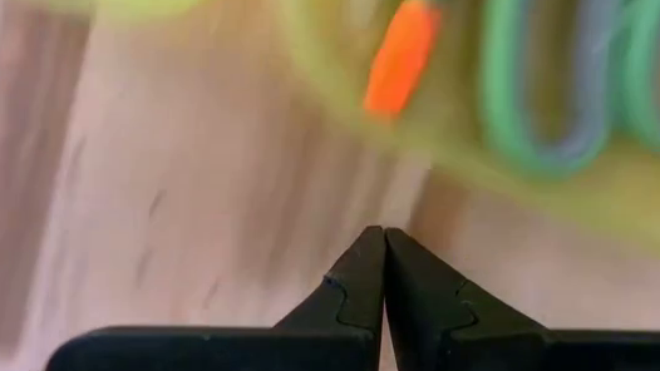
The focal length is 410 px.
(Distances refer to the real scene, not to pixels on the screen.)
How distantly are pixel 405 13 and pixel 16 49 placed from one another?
0.307 ft

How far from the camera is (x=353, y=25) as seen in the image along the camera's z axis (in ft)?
0.348

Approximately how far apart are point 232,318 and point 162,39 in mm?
76

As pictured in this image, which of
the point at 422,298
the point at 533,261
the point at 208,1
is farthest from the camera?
the point at 533,261

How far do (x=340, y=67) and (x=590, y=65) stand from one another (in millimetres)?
69

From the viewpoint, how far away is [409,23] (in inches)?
3.86

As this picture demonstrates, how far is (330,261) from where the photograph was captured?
0.116 metres

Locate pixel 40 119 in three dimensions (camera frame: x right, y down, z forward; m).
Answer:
(-0.071, -0.016, 0.102)

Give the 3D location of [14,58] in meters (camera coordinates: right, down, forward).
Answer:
(-0.075, -0.030, 0.099)

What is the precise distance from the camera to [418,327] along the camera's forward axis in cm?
7.1

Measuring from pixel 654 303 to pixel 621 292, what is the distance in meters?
0.015

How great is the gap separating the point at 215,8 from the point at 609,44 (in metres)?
0.106

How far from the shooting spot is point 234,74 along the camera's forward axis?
10.4 cm

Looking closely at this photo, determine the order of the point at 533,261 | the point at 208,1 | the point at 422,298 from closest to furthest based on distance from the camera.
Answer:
the point at 422,298 → the point at 208,1 → the point at 533,261

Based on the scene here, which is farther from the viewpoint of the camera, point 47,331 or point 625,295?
point 625,295

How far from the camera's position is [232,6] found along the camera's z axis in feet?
0.333

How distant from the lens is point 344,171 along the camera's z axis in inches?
4.39

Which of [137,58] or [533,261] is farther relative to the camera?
[533,261]

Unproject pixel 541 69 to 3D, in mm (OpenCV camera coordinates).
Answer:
(60, -33, 111)

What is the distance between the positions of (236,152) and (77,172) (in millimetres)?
40

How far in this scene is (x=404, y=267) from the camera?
8.0 centimetres

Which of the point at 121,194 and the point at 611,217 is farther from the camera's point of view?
the point at 611,217

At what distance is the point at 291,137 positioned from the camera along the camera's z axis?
10.9cm
